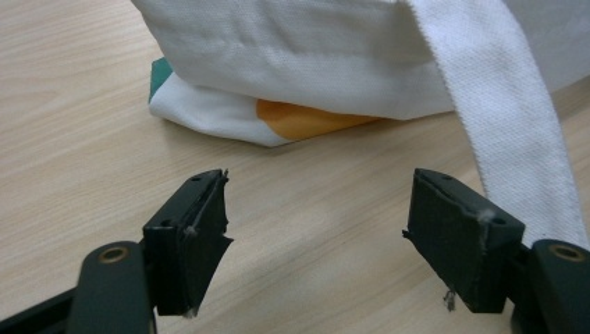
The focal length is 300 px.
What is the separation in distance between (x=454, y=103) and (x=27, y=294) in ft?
0.604

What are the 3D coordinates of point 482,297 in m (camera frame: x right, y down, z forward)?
(0.043, 0.030, 0.068)

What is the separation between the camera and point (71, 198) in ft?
0.502

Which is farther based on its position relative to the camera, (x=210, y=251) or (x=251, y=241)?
(x=251, y=241)

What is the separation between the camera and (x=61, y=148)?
0.553 ft

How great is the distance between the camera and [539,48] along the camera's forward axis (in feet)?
0.500

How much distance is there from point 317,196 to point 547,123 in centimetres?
9.7

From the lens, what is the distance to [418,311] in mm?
128

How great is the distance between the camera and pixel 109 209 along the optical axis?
15.0cm

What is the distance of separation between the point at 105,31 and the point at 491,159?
25.5cm

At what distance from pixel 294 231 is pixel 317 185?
28mm

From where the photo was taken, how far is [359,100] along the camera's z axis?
0.476ft

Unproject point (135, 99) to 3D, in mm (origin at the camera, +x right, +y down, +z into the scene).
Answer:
(-99, -42, 187)

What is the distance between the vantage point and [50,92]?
18.9cm

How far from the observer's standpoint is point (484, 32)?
8.8 centimetres

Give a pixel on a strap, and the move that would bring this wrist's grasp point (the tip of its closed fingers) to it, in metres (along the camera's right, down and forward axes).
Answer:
(507,118), offset (0.052, -0.021, -0.027)

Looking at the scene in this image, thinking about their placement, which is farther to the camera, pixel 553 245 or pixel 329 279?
pixel 329 279

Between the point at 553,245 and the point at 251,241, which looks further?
the point at 251,241
